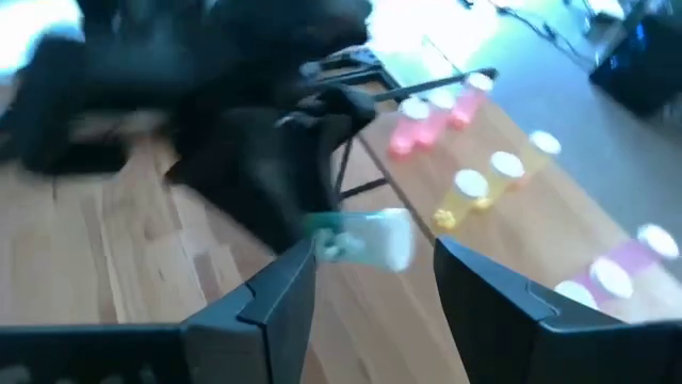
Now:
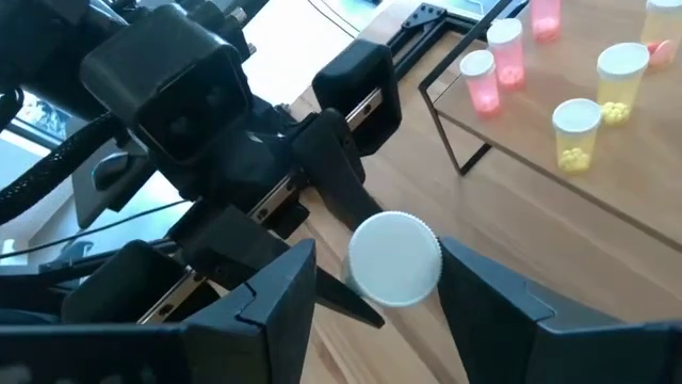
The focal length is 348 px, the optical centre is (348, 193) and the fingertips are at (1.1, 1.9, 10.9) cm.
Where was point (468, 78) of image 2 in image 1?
[405, 116]
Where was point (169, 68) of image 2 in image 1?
out of view
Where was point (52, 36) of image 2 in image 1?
out of view
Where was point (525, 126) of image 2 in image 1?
[418, 179]
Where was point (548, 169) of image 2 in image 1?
[423, 217]
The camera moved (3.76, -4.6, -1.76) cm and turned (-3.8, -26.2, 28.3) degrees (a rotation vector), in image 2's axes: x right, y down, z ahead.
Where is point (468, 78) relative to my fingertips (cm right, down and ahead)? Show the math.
Same point in image 1: (405, 116)
Lens distortion: small
Without the rotation = (405, 116) rotated by (3.8, 26.2, -28.3) degrees = (528, 11)
Shift in y = 11 - 78 = -67 px
Pixels from centre = 11 - 193 = -182 px
Depth = (focal length * move down - pixels from centre * move ahead) / shift = (348 * (-4.6) - (-182) * (-1.76)) / (-67) = (-1600.8 - 320.32) / (-67) = -1921.12 / (-67) = 28.7 cm
Right of the camera = (x - centre x) * depth / focal length = (468 - 348) * 28.7 / 348 = 9.9 cm
Down from the camera = (y - centre y) * depth / focal length = (78 - 193) * 28.7 / 348 = -9.5 cm
From the fingertips = (right, down, depth) - fingertips = (9.9, -9.5, 28.7) - (1.1, 1.9, 10.9) = (8.8, -11.4, 17.8) cm
Is that point where the fingertips would close? no
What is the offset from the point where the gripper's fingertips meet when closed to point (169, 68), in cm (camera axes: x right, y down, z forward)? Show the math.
Same point in image 1: out of view, so can't triangulate
Depth: about 12.4 cm
Right of the camera = (x - centre x) * depth / focal length = (169 - 348) * 12.4 / 348 = -6.4 cm
Down from the camera = (y - centre y) * depth / focal length = (68 - 193) * 12.4 / 348 = -4.5 cm
From the fingertips = (right, down, depth) - fingertips = (-6.4, -4.5, 12.4) - (1.1, 1.9, 10.9) = (-7.5, -6.4, 1.5) cm
Is that point where the fingertips would close? no
